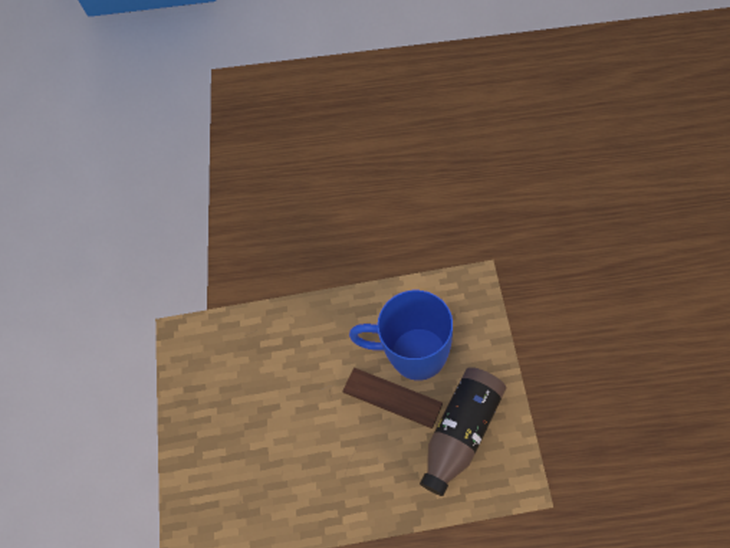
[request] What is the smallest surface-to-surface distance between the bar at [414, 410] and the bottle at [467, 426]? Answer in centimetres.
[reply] 1.2 cm
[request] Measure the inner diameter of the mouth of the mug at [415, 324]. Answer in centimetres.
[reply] 8.2 cm
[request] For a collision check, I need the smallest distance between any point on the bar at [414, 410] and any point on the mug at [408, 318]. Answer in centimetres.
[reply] 1.2 cm
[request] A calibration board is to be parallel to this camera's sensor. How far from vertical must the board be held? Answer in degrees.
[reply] 62°
